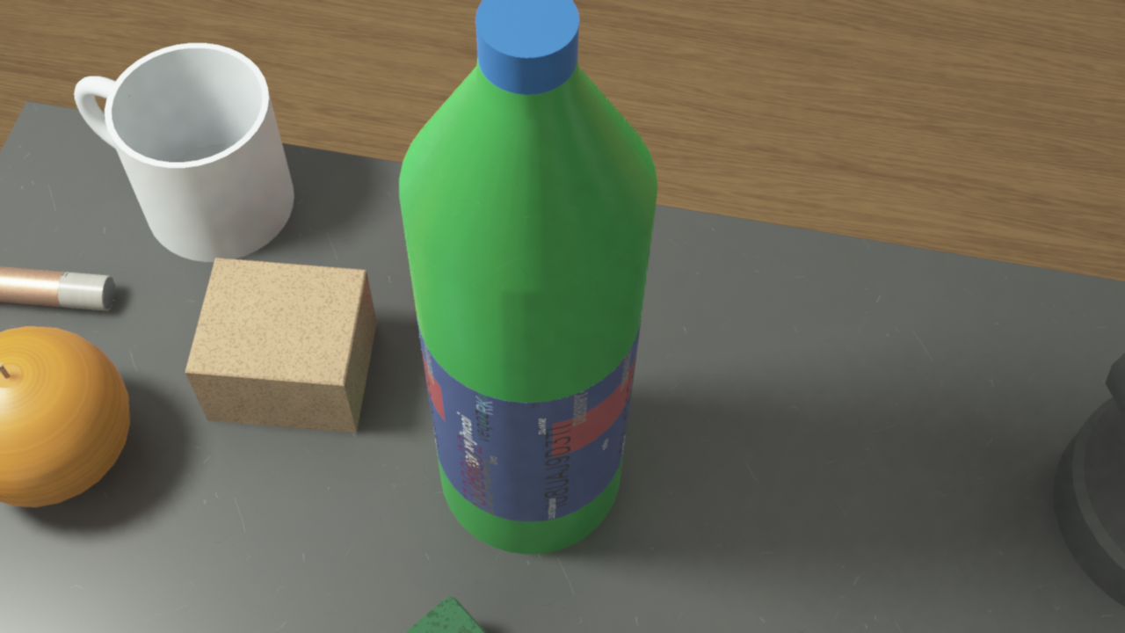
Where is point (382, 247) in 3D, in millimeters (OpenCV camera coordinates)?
(-97, -37, 717)

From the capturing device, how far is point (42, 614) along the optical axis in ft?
1.999

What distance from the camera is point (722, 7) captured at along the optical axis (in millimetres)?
2045

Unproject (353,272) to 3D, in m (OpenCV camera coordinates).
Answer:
(-0.102, -0.021, 0.648)

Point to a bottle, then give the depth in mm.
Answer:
[528,280], 428 mm

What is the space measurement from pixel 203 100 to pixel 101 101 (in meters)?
1.317

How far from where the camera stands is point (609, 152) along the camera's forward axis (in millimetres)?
421

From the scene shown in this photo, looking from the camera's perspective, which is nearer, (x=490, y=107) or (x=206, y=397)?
(x=490, y=107)

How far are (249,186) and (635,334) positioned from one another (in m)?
0.260

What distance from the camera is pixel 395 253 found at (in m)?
0.716

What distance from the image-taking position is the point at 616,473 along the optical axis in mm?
611

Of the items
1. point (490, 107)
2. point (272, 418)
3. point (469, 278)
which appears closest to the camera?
point (490, 107)

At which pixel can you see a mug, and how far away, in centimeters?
(192, 125), 72.8 centimeters

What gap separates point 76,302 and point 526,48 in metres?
0.392

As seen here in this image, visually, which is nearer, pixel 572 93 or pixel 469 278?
pixel 572 93

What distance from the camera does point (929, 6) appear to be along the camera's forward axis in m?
2.054

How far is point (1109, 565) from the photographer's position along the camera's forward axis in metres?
0.604

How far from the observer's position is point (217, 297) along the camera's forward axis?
2.097 ft

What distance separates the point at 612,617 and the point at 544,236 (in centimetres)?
25.5
